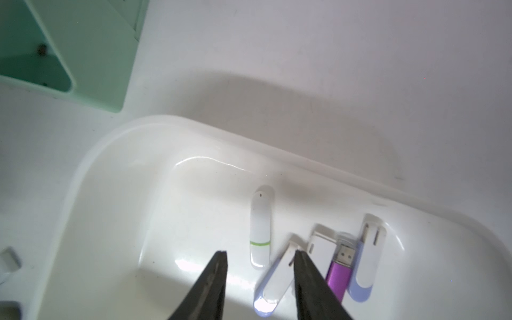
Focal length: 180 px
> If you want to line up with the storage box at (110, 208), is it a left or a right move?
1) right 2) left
2) left
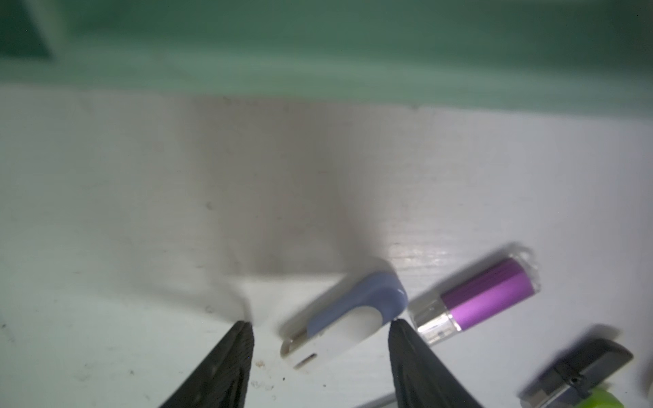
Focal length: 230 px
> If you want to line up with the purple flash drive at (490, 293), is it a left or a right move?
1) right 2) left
1) right
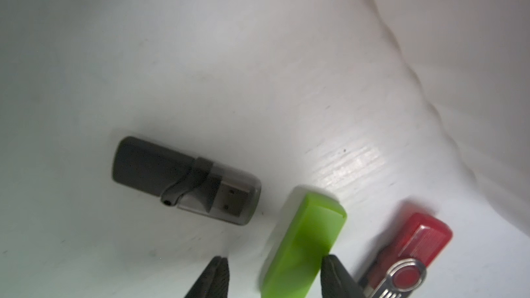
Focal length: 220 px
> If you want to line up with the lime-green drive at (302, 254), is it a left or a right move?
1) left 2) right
2) right
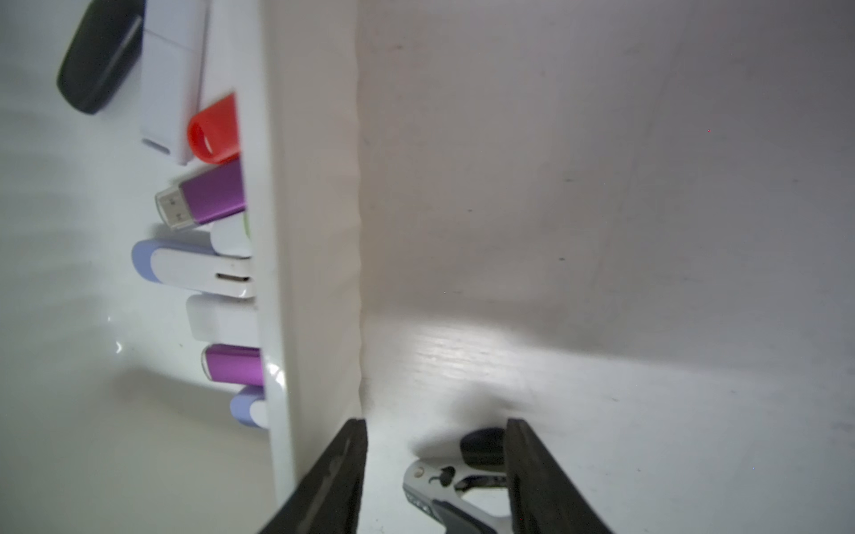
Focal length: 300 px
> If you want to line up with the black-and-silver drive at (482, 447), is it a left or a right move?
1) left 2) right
2) right
